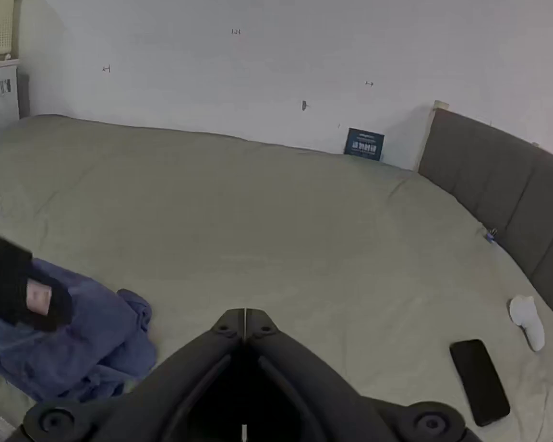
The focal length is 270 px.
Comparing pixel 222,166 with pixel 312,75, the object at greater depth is pixel 312,75.
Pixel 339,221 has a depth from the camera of 634 mm.
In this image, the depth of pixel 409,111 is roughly 1122 mm.
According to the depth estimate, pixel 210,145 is 977 mm from the camera.
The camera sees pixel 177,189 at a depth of 635 mm.
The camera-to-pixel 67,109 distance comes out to 1117 mm.
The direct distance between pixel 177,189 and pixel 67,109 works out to 1155 mm.
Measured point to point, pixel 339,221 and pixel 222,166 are 398 mm apart.
